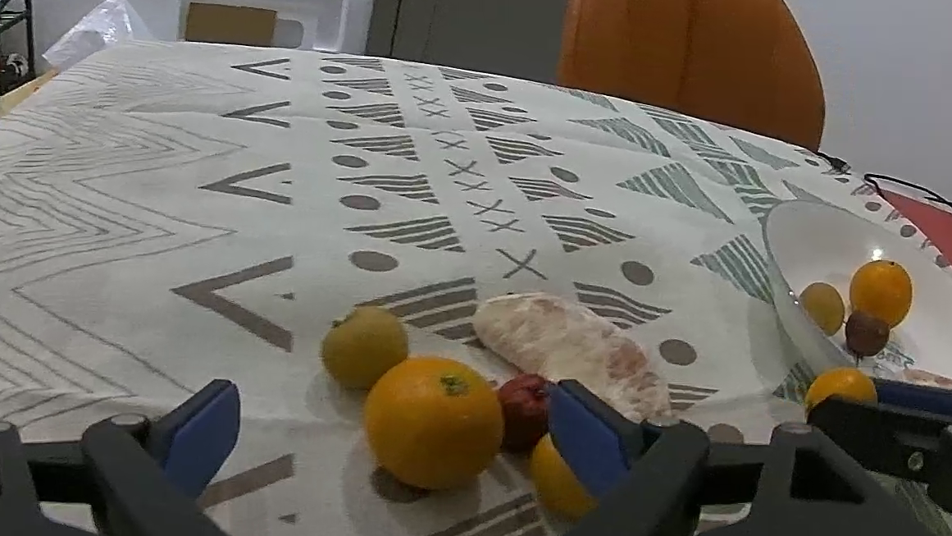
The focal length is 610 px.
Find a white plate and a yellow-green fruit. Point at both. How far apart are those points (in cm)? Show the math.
White plate: at (802, 254), depth ≈ 28.3 cm
Yellow-green fruit: at (369, 339), depth ≈ 18.7 cm
Difference in the image plane ≈ 23.3 cm
Depth difference = 28.3 - 18.7 = 9.6 cm
Straight-line distance = sqrt(difference in the image plane^2 + depth difference^2) = sqrt(23.3^2 + 9.6^2) = 25.2 cm
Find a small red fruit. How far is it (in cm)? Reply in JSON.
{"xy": [524, 398], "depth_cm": 17.8}
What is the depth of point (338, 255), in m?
0.238
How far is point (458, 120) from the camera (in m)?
0.386
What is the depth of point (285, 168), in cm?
29.7
